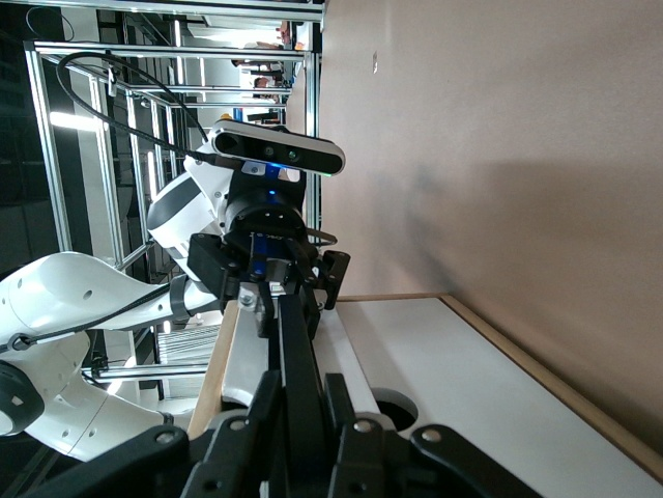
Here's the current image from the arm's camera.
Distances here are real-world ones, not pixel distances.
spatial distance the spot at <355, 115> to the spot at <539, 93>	560 millimeters
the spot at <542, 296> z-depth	250 millimeters
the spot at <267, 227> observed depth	292 millimeters
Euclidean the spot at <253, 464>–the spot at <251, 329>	134 millimeters
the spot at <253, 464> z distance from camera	106 millimeters
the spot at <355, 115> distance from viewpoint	777 millimeters
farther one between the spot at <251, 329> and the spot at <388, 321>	the spot at <388, 321>
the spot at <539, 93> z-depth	248 millimeters
